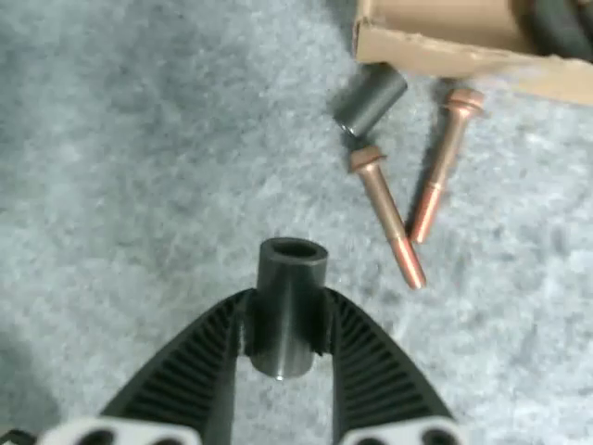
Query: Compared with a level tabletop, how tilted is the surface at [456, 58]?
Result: About 87 deg
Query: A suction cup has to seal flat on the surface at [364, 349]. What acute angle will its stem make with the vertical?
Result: About 72 deg
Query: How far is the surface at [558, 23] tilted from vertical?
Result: About 78 deg
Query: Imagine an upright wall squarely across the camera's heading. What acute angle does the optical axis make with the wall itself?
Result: About 8 deg
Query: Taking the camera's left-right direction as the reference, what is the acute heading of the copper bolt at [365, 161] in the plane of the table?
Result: About 64 deg
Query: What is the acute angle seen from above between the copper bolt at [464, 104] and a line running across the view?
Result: About 70 deg
